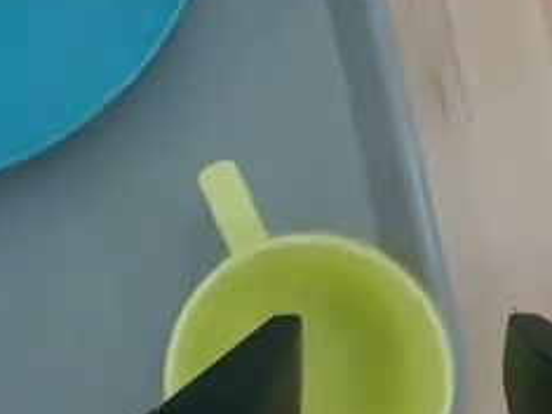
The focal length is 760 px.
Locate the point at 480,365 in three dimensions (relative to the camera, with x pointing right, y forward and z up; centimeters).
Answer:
(8.8, 32.1, -6.8)

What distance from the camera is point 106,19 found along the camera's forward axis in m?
0.329

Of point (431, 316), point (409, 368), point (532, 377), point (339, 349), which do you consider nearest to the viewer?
point (532, 377)

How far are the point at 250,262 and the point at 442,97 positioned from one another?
0.479ft

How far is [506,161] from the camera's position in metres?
0.334

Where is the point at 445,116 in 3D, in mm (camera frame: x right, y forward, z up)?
(76, 337, 40)

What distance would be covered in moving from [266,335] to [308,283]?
168 millimetres

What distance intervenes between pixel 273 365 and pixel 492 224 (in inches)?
10.31

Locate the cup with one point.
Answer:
(311, 370)

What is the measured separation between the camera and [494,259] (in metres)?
0.328

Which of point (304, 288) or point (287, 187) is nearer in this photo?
point (304, 288)

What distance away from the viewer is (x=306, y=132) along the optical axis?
330 millimetres

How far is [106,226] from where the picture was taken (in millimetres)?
325

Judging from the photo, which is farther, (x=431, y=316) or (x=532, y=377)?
(x=431, y=316)

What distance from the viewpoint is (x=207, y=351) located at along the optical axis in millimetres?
248

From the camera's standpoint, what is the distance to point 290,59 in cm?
33.5

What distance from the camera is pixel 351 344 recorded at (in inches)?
12.01

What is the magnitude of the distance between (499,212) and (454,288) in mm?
39
